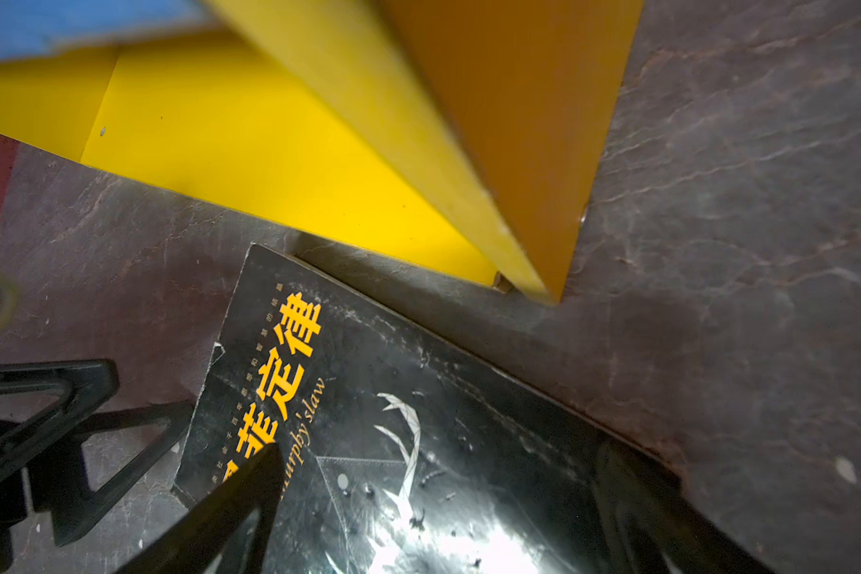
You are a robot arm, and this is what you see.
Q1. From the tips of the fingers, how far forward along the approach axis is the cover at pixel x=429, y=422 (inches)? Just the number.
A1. 1.2

